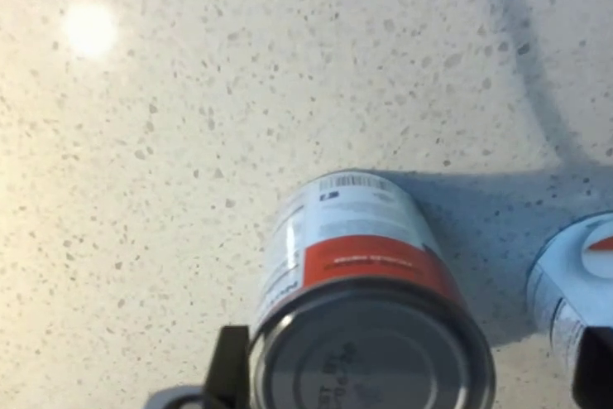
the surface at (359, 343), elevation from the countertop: 112 mm
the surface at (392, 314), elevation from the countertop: 112 mm
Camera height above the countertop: 256 mm
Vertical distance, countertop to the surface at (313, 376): 113 mm
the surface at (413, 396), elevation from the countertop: 113 mm
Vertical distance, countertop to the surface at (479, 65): 0 mm
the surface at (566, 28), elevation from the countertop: 0 mm
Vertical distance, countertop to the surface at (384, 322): 112 mm
